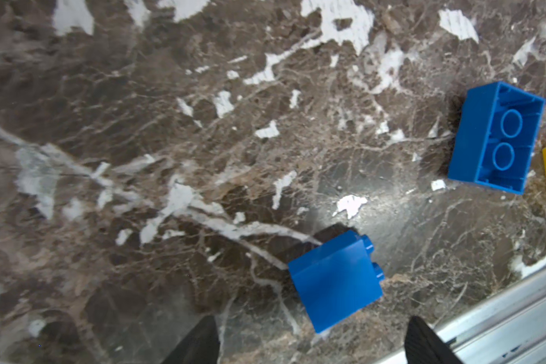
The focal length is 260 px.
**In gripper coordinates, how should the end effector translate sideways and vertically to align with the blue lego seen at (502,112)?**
10 cm to the right / 6 cm up.

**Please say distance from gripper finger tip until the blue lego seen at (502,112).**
14 cm.

